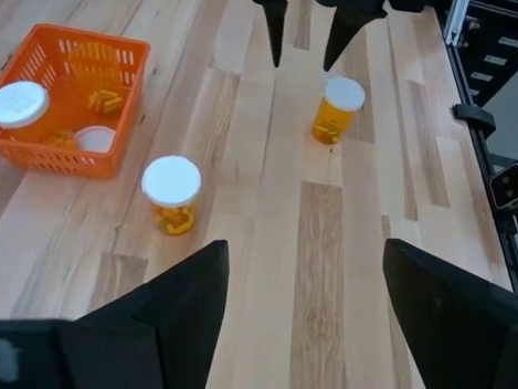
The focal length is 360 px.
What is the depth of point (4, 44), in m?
0.404
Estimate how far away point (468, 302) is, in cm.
6.6
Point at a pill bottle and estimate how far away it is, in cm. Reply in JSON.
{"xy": [170, 177], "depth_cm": 28.2}
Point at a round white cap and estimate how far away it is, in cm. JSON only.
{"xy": [345, 94], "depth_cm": 37.6}
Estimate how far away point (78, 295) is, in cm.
28.5
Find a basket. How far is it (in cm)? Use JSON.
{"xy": [38, 64], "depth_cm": 35.2}
